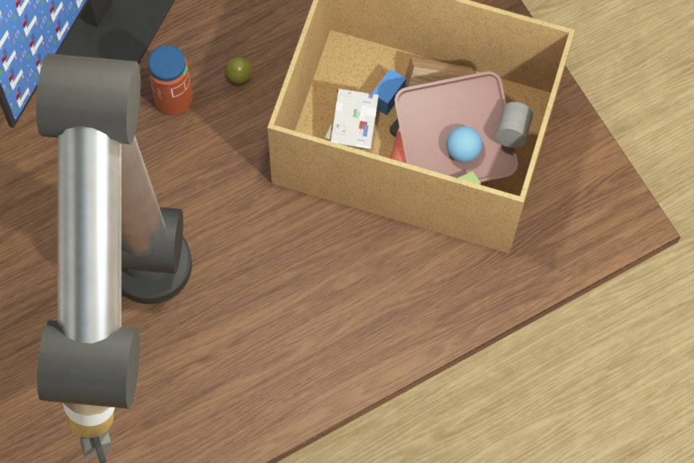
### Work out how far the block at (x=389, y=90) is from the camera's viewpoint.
approx. 2.89 m

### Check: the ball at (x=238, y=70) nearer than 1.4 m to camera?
no

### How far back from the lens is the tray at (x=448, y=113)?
approx. 2.82 m

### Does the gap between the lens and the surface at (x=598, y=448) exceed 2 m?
yes

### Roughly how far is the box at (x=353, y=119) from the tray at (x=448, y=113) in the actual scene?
approx. 0.15 m

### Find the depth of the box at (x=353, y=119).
approx. 2.84 m

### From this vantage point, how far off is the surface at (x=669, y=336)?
approx. 3.76 m

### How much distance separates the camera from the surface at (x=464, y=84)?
approx. 2.82 m

